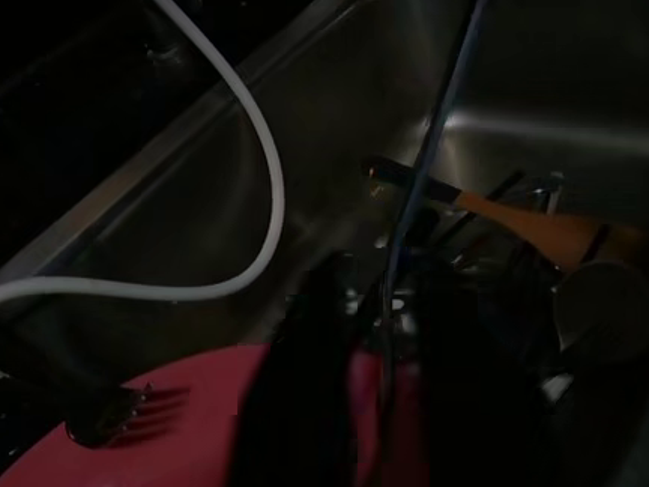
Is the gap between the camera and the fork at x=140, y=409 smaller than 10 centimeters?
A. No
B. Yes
A.
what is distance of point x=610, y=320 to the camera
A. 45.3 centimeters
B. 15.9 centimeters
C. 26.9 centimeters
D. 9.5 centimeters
A.
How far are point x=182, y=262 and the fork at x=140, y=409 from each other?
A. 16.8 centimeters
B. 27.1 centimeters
B.
